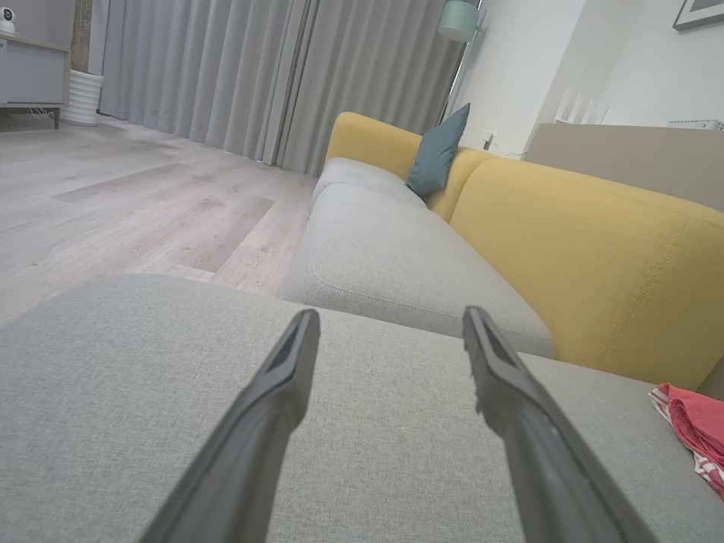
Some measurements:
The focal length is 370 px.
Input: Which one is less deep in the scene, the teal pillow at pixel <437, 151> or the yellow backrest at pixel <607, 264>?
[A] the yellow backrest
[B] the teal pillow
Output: [A]
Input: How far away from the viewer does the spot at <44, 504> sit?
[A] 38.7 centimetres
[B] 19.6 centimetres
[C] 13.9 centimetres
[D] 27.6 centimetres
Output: [B]
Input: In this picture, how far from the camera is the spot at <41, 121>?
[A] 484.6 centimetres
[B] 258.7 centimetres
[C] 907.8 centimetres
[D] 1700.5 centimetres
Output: [B]
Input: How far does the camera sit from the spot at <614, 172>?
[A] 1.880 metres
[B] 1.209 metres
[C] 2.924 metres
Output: [B]
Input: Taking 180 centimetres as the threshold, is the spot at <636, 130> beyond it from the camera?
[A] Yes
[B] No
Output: [B]
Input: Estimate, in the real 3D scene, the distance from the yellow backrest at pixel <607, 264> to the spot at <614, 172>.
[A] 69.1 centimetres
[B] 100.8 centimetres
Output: [A]
